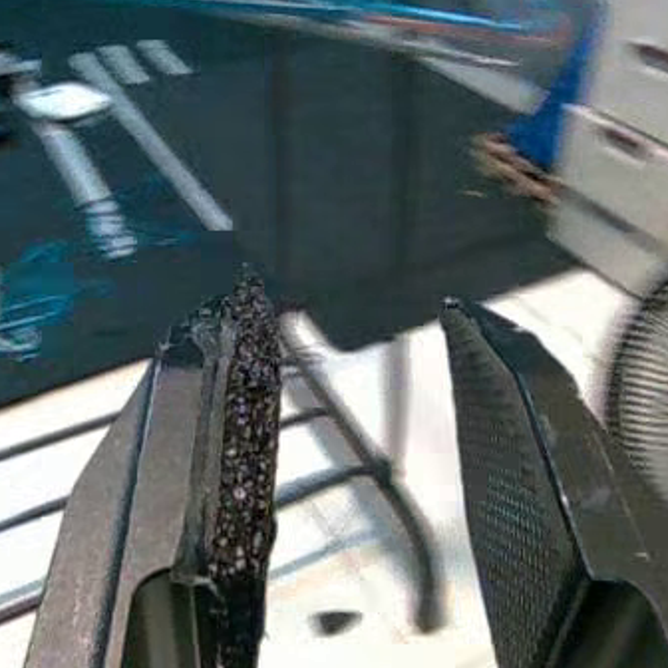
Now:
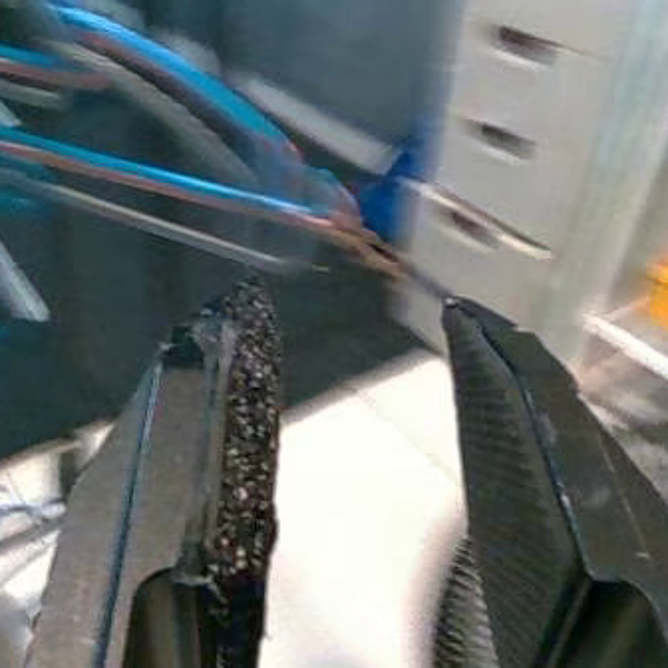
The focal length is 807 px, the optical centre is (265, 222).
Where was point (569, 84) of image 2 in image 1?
out of view
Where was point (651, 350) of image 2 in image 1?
out of view
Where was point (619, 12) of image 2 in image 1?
out of view
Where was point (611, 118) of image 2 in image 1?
out of view
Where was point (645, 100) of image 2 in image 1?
out of view
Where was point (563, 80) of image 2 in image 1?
out of view
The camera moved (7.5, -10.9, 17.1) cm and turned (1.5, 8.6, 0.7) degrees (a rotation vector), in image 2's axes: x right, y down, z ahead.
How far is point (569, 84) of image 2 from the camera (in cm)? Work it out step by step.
In image 1: out of view, so can't triangulate
Estimated depth ≈ 109.6 cm
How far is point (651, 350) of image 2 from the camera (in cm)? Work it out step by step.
In image 1: out of view, so can't triangulate
Estimated depth ≈ 111.7 cm
